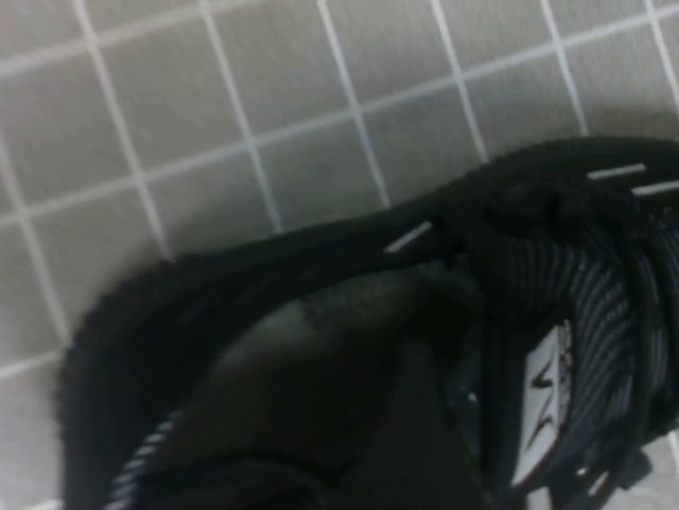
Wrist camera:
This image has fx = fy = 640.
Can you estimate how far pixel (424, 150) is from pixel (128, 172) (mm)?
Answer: 103
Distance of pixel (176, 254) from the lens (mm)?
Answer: 218
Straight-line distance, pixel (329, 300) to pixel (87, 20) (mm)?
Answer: 124
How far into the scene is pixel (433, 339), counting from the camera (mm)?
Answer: 224
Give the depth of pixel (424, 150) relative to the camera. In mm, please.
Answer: 228
